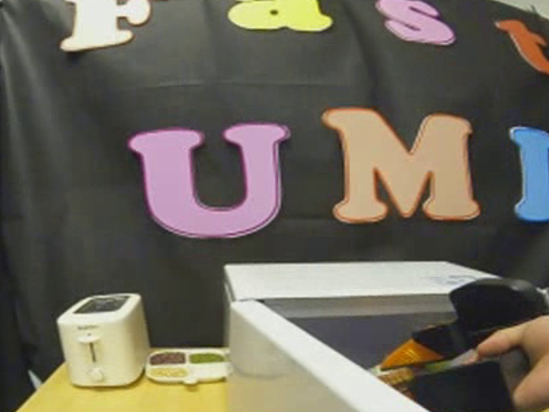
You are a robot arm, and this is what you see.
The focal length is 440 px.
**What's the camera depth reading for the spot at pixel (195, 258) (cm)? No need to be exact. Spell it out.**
eighty-five centimetres

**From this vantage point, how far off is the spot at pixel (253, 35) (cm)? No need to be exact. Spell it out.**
ninety centimetres

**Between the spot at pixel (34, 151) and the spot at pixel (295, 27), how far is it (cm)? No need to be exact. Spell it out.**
sixty-seven centimetres

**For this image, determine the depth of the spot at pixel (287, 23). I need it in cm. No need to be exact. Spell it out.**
ninety-two centimetres

